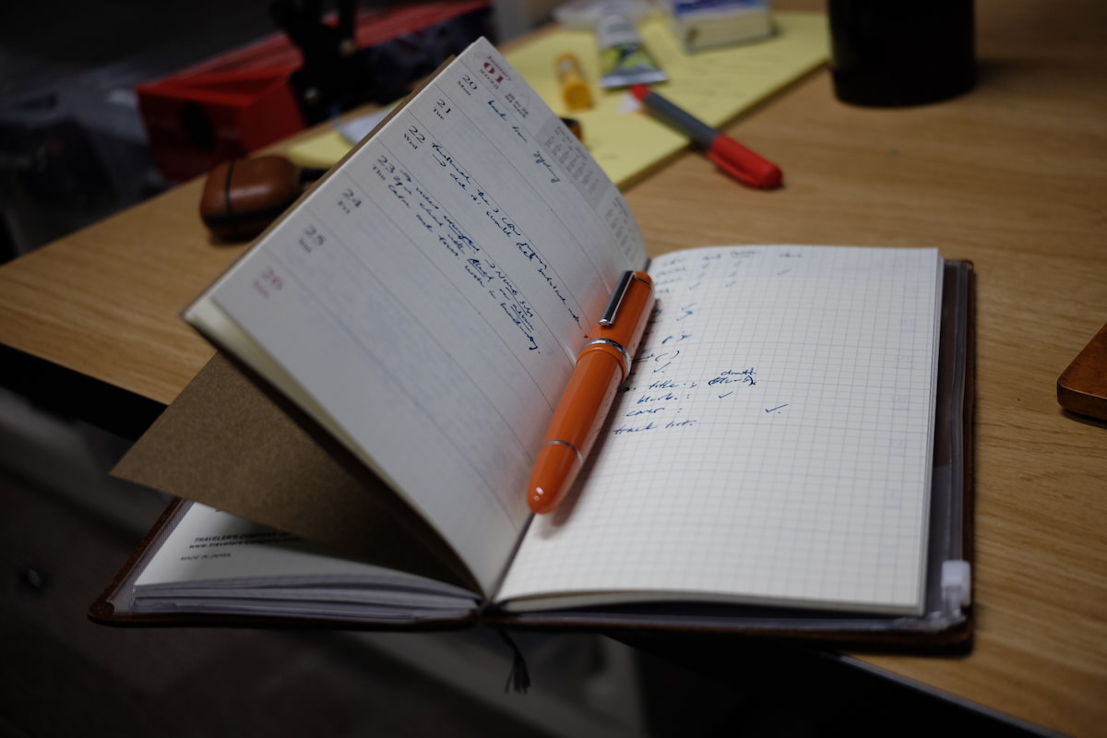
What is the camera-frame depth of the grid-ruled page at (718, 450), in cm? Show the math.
Opposite edges: (501, 585), (925, 583)
Actual size parallel to the image plane ≈ 13.7 cm
Apparent size = sqrt((925 - 501)^2 + (585 - 583)^2) = 424 px
Focal length ≈ 1260 px
Distance from the camera = focal length * actual size / apparent size = 1260 * 13.7 / 424 = 40.7 cm
